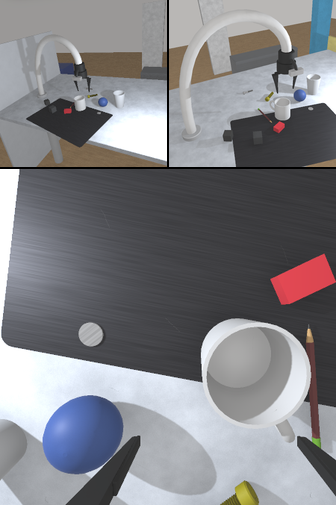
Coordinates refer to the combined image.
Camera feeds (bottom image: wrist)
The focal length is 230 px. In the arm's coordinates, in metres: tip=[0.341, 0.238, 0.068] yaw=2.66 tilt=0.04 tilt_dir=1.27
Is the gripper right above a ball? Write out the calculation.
Ball: at (83, 435)
Spot straight below the gripper: (213, 407)
Gap right in the picture ≈ -0.104 m
Gap up in the picture ≈ -0.033 m
Picture right, in the arm's axes = (cos(yaw), sin(yaw)) = (cos(2.66), sin(2.66)) = (-0.886, 0.463)
Picture up, in the arm's axes = (-sin(yaw), cos(yaw)) = (-0.463, -0.886)
Move = gap right × picture right + gap up × picture up = -0.104 × (-0.886, 0.463) + (-0.033) × (-0.463, -0.886) = (0.107, -0.019) m
Goal = tip + move = (0.341, 0.238) + (0.107, -0.019) = (0.448, 0.219) m
Distance to move = √(0.107² + (-0.019)²) = 0.109 m
Lined up (within 0.02 m)? 0.109 ≥ 0.02, so no
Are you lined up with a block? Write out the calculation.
Block: at (303, 280)
Spot straight below the gripper: (213, 407)
Gap right in the picture ≈ 0.087 m
Gap up in the picture ≈ 0.096 m
Picture right, in the arm's axes = (cos(yaw), sin(yaw)) = (cos(2.66), sin(2.66)) = (-0.886, 0.463)
Picture up, in the arm's axes = (-sin(yaw), cos(yaw)) = (-0.463, -0.886)
Move = gap right × picture right + gap up × picture up = 0.087 × (-0.886, 0.463) + 0.096 × (-0.463, -0.886) = (-0.122, -0.045) m
Goal = tip + move = (0.341, 0.238) + (-0.122, -0.045) = (0.219, 0.193) m
Distance to move = √((-0.122)² + (-0.045)²) = 0.130 m
Lined up (within 0.02 m)? 0.130 ≥ 0.02, so no
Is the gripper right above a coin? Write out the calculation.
Coin: at (90, 334)
Spot straight below the gripper: (213, 407)
Gap right in the picture ≈ -0.122 m
Gap up in the picture ≈ 0.043 m
Picture right, in the arm's axes = (cos(yaw), sin(yaw)) = (cos(2.66), sin(2.66)) = (-0.886, 0.463)
Picture up, in the arm's axes = (-sin(yaw), cos(yaw)) = (-0.463, -0.886)
Move = gap right × picture right + gap up × picture up = -0.122 × (-0.886, 0.463) + 0.043 × (-0.463, -0.886) = (0.088, -0.095) m
Goal = tip + move = (0.341, 0.238) + (0.088, -0.095) = (0.429, 0.143) m
Distance to move = √(0.088² + (-0.095)²) = 0.129 m
Lined up (within 0.02 m)? 0.129 ≥ 0.02, so no
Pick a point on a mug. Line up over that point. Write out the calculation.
Mug: at (255, 374)
Spot straight below the gripper: (213, 407)
Gap right in the picture ≈ 0.049 m
Gap up in the picture ≈ 0.002 m
Picture right, in the arm's axes = (cos(yaw), sin(yaw)) = (cos(2.66), sin(2.66)) = (-0.886, 0.463)
Picture up, in the arm's axes = (-sin(yaw), cos(yaw)) = (-0.463, -0.886)
Move = gap right × picture right + gap up × picture up = 0.049 × (-0.886, 0.463) + 0.002 × (-0.463, -0.886) = (-0.044, 0.021) m
Goal = tip + move = (0.341, 0.238) + (-0.044, 0.021) = (0.297, 0.259) m
Distance to move = √((-0.044)² + 0.021²) = 0.049 m
Lined up already (within 0.02 m)? 0.049 ≥ 0.02, so no
